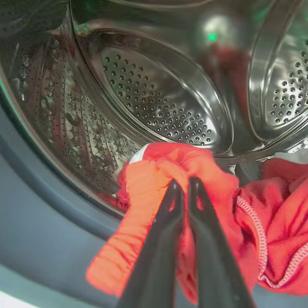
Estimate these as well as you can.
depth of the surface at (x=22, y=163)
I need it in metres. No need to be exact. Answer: 0.18 metres
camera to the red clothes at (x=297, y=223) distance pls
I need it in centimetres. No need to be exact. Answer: 12 centimetres
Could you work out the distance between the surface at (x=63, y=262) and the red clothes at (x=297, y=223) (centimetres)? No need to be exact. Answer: 17 centimetres
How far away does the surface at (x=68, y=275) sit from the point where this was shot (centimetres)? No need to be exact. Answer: 15 centimetres
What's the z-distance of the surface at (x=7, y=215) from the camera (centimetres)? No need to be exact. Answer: 15 centimetres
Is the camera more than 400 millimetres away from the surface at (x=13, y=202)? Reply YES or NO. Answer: NO
